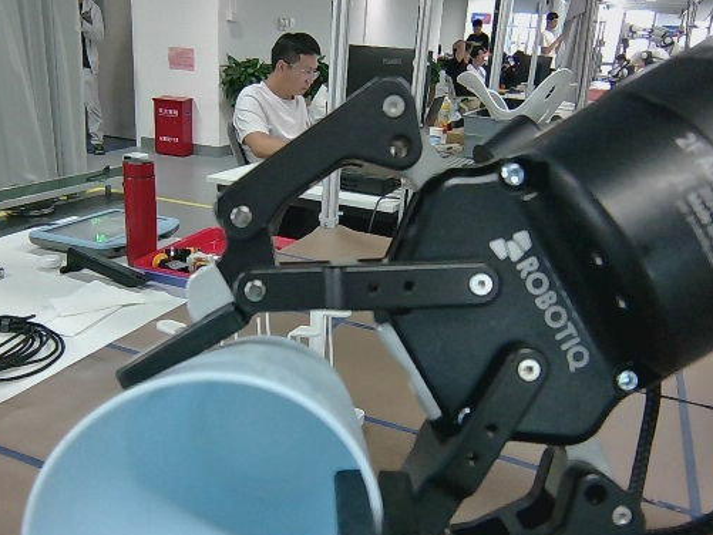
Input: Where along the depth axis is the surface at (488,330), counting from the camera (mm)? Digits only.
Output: 173
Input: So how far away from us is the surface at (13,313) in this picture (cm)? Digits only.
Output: 111
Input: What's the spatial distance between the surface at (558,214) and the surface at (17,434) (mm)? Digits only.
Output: 673
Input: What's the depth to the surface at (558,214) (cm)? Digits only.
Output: 17
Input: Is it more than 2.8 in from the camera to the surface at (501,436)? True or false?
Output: true
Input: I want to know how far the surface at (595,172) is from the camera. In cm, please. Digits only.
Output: 16
